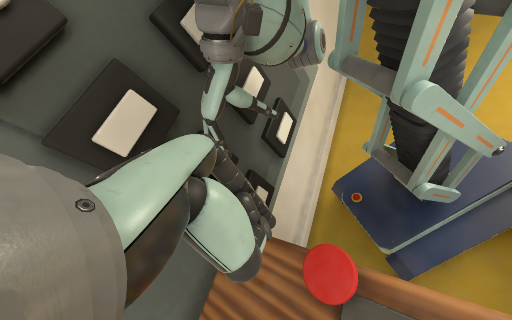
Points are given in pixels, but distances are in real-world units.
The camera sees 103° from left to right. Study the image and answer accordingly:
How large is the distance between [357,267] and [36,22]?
620mm

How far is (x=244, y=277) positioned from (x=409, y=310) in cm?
34.3

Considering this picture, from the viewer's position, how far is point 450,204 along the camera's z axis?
77.3cm

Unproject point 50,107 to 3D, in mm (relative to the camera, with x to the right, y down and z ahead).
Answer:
(-311, -79, 307)

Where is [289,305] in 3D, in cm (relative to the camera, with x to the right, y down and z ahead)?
(6.4, 27.8, 38.7)

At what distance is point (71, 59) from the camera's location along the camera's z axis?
1.060ft

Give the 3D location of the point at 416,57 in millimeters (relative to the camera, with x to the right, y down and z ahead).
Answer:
(246, -157, 311)

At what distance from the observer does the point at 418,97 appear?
331 millimetres

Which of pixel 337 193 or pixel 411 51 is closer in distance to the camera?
pixel 411 51

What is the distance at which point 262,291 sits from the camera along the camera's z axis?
0.429 meters

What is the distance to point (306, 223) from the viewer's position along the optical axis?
1184mm

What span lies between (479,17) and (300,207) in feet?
5.497

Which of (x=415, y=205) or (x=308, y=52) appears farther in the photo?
(x=415, y=205)

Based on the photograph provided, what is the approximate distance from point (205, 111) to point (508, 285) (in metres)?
1.189

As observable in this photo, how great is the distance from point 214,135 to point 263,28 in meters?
0.178

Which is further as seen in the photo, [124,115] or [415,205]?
[415,205]

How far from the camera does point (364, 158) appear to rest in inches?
49.61

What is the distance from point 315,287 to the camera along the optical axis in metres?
0.337

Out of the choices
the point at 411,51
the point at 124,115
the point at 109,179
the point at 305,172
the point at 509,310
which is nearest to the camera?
the point at 109,179

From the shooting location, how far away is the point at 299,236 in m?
1.151

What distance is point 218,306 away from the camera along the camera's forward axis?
18.40 inches

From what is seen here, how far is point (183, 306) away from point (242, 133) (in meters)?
0.475

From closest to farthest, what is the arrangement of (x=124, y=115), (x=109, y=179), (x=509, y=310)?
(x=109, y=179)
(x=124, y=115)
(x=509, y=310)
